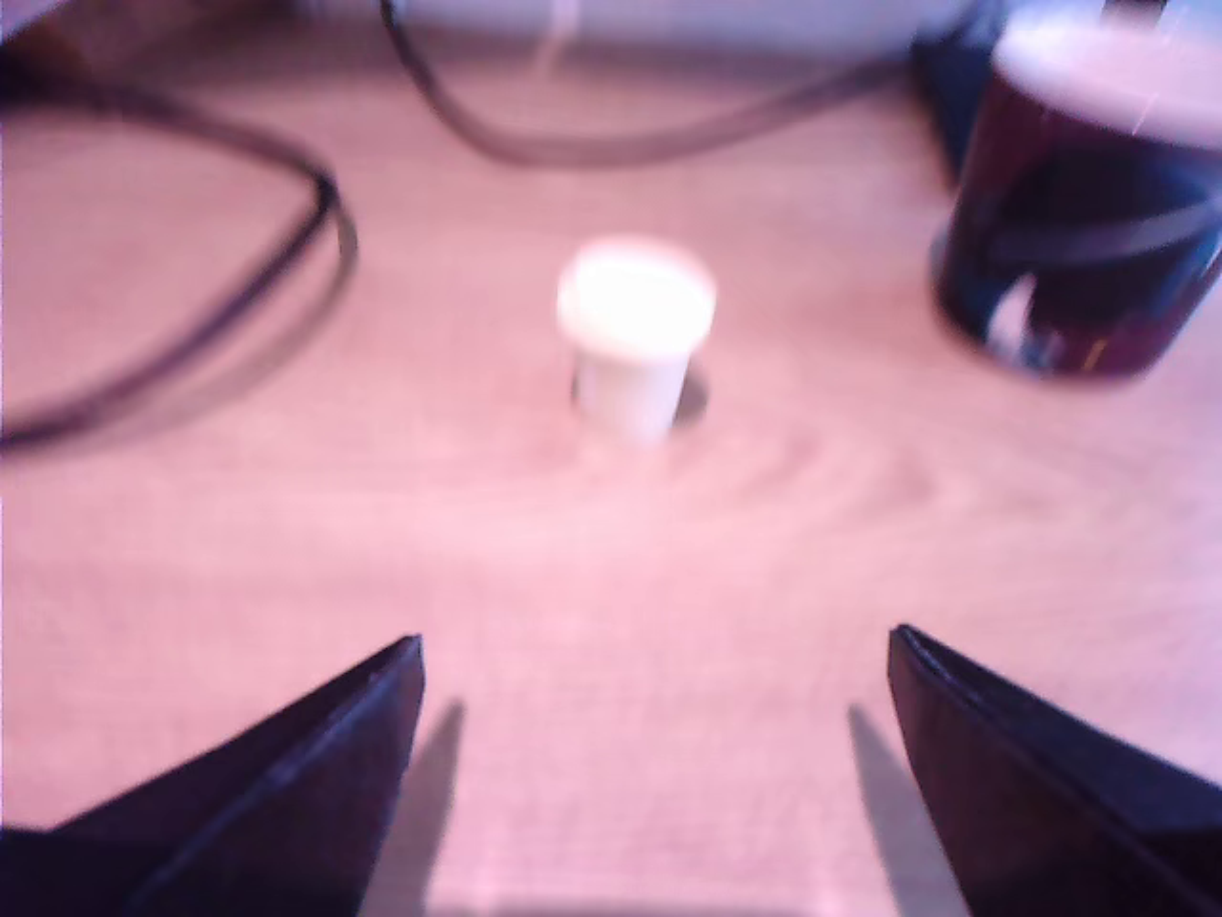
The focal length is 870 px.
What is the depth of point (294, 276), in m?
0.274
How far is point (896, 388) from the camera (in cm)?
24.7
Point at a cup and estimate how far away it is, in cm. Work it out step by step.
Pixel: (638, 297)
Edge pixels: (557, 305), (691, 358)
Size in pixels = √((691 - 557)² + (358 - 305)²) = 144 px
True size ≈ 3.4 cm
Depth = focal length × true size / size in pixels = 870 × 3.4 / 144 = 20.5 cm
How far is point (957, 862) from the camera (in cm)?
11.0
